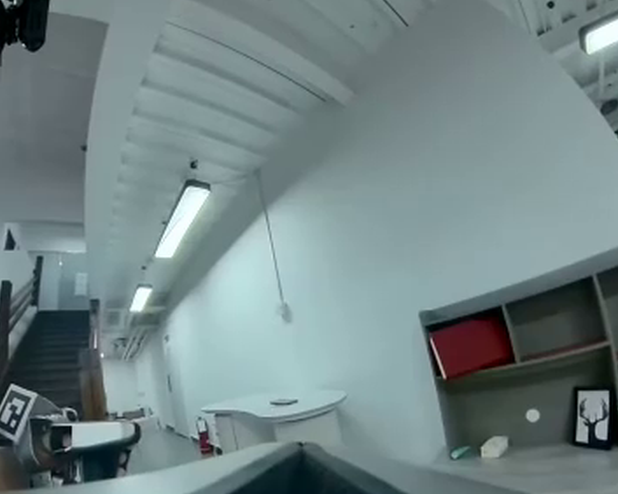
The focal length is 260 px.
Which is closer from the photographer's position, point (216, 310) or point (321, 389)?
point (321, 389)

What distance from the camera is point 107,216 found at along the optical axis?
1.970 meters

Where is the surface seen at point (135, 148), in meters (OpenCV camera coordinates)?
(-1.226, -0.756, 1.711)

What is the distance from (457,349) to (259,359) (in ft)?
5.118

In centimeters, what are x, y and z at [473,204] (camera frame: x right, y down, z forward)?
(66.3, -19.6, 99.1)

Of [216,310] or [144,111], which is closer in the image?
[144,111]

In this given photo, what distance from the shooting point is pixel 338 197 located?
1.547 meters

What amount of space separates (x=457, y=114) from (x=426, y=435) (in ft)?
4.754

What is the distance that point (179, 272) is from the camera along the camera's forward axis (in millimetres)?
3632

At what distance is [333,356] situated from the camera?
1401mm

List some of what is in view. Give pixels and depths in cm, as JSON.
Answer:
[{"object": "book", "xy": [468, 344], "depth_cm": 78.3}]

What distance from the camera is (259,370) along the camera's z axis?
1910mm

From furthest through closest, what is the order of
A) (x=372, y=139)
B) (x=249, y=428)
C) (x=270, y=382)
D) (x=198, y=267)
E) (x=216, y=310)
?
(x=198, y=267), (x=216, y=310), (x=270, y=382), (x=372, y=139), (x=249, y=428)

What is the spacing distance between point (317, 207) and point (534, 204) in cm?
114.9

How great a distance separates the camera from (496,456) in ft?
2.029

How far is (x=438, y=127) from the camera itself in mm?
1147

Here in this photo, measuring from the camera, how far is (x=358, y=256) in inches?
54.76

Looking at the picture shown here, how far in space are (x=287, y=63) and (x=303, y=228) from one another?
3.139 ft
